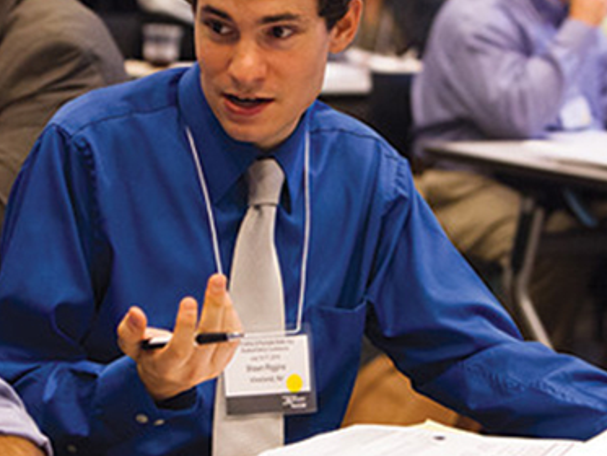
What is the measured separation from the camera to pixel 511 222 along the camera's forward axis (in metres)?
4.42

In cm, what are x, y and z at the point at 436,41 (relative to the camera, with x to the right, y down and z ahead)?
(43, -59, 467)

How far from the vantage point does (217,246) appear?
1.99 m

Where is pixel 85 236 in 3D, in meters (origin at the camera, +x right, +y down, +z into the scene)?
(-0.29, 0.01, 1.98)

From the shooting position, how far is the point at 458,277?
2085mm

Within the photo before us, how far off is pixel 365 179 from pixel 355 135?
0.26 ft

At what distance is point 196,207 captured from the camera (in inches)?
78.7

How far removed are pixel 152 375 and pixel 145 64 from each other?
4.39 meters

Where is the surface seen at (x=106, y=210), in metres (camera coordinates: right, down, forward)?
(-0.26, -0.02, 1.97)

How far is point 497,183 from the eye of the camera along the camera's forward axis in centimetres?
453

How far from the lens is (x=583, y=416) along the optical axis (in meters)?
1.84

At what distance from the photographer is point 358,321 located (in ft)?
6.77

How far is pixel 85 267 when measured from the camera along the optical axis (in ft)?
6.40

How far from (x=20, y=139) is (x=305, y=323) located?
1.27 metres

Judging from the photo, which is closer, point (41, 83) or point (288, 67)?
point (288, 67)

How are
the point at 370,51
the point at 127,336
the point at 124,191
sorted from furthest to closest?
the point at 370,51 → the point at 124,191 → the point at 127,336

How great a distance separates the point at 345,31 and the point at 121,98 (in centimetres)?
36

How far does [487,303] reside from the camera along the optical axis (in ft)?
6.72

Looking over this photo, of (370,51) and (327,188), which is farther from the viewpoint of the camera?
(370,51)

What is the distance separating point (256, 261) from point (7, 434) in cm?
51

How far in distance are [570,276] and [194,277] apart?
9.47ft

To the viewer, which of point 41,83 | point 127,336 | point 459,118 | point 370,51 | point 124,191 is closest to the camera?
point 127,336
